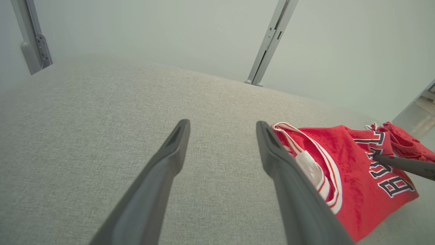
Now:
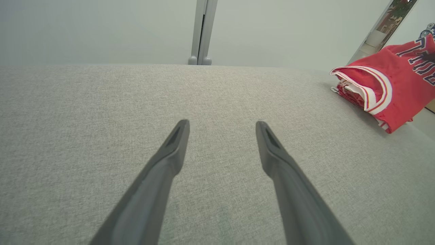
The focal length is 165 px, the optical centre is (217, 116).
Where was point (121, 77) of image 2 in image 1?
[209, 81]
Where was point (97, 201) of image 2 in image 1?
[202, 134]
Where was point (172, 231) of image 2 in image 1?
[236, 159]
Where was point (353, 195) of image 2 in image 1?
hidden
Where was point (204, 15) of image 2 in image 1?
[266, 49]
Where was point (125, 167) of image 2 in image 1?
[214, 125]
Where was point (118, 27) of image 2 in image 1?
[201, 49]
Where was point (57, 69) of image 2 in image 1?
[173, 69]
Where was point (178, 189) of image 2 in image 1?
[241, 144]
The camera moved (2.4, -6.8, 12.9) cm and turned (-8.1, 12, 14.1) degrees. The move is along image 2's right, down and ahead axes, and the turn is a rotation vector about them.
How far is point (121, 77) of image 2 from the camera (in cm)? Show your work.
In image 1: (209, 81)
Lens distortion: small
With the camera's turn undone = (209, 81) rotated by (8.1, -12, -14.1) degrees = (161, 62)
Disparity in x = 161 − 121 = 40 px
Pixels from centre = 161 − 217 = -56 px
Depth = (focal length × move right − pixels from centre × move ahead) ÷ disparity = (165 × 2.4 − (-56) × 12.9) ÷ 40 = (396 − (-722.4)) ÷ 40 = 1118.4 ÷ 40 = 28.0 cm
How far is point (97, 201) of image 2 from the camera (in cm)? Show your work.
In image 1: (202, 134)
Lens distortion: too large to triangulate
Depth ≈ 13.6 cm
